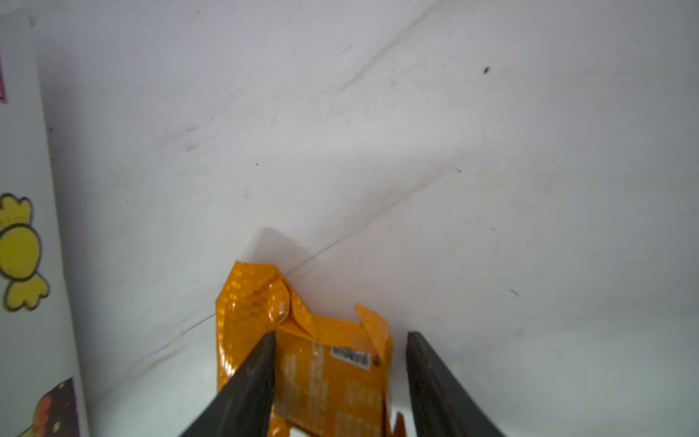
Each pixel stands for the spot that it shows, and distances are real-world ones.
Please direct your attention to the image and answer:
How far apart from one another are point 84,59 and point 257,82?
0.090 metres

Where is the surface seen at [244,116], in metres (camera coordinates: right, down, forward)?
(-0.040, -0.036, 0.103)

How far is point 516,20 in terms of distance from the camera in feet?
0.288

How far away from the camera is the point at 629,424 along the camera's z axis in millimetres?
85

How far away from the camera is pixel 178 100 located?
0.108 meters

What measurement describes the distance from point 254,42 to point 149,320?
0.411 ft

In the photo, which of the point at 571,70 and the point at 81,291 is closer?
the point at 571,70

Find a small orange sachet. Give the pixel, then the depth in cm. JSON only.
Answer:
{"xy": [302, 359], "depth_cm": 8.4}

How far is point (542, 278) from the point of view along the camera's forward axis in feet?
0.289

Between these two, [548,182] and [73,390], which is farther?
[73,390]

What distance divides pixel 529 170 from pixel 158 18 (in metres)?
0.165

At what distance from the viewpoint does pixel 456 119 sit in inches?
3.58

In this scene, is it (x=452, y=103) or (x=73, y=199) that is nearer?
(x=452, y=103)

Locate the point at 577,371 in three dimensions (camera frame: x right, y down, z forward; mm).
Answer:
(85, 55, 87)

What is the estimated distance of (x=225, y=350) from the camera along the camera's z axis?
0.087 metres

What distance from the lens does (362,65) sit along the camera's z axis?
0.096 meters

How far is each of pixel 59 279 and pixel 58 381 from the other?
0.135ft

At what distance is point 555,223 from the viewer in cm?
8.7
